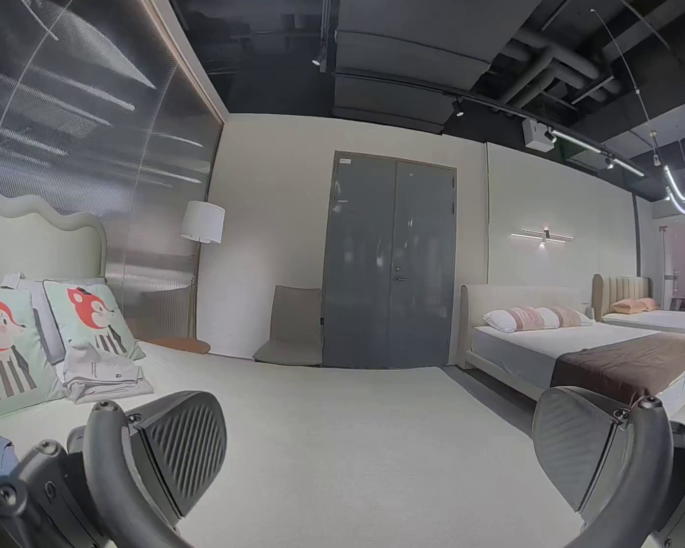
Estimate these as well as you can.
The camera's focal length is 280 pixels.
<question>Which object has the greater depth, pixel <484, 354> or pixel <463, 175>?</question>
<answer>pixel <463, 175></answer>
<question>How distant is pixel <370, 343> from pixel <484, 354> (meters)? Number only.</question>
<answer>1.17</answer>
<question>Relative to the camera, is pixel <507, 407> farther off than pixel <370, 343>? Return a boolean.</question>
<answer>False</answer>
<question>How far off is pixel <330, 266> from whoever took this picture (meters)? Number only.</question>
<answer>2.87</answer>
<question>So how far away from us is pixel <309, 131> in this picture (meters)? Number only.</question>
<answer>2.87</answer>
